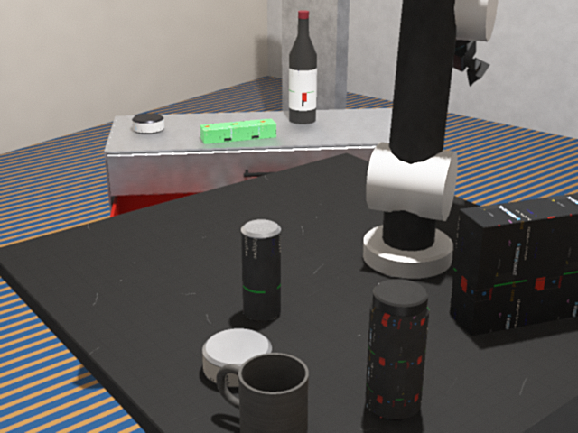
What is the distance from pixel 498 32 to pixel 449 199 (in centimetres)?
304.6

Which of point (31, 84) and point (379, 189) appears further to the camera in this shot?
point (31, 84)

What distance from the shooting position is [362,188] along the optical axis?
153.0 cm

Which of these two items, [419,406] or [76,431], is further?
[76,431]

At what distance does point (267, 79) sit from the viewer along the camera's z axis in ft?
16.25

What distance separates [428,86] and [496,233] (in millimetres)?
249

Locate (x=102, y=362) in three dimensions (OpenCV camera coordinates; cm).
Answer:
(-23.5, 18.4, 99.4)

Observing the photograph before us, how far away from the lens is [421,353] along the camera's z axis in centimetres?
85.9

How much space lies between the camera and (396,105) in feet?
3.78

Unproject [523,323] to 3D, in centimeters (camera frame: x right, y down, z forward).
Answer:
(31.8, 14.5, 107.0)

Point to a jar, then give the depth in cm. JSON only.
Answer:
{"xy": [396, 348], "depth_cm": 84.5}

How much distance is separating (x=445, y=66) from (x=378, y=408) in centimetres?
50.3

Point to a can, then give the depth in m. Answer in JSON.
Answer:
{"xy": [232, 352], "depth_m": 0.953}

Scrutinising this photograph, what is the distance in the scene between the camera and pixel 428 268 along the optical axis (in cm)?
118.6

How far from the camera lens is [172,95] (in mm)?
4433

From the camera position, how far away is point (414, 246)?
3.934ft

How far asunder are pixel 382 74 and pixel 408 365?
12.448 feet

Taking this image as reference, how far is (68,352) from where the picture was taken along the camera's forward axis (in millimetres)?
2186

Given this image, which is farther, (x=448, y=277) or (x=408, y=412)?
(x=448, y=277)
